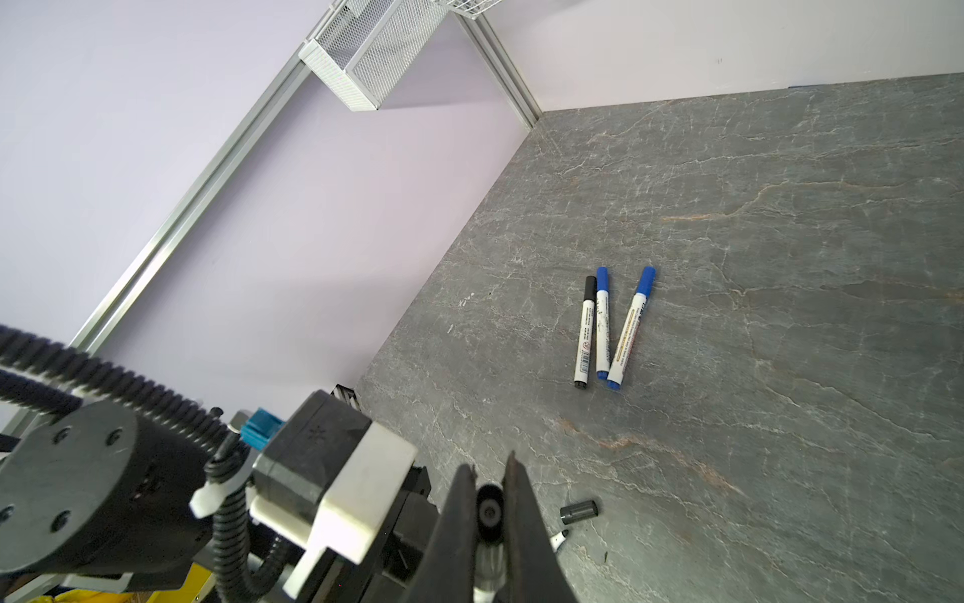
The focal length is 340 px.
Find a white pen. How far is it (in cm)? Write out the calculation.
Position in the image: (624, 346)
Opposite edges: (611, 388), (650, 267)
Apparent size = √((650 - 611)² + (388 - 267)²) = 127 px
True size ≈ 13.9 cm
Distance from the camera = focal length × true size / apparent size = 340 × 13.9 / 127 = 37.2 cm
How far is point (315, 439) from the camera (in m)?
0.116
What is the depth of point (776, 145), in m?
0.377
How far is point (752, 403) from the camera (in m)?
0.286
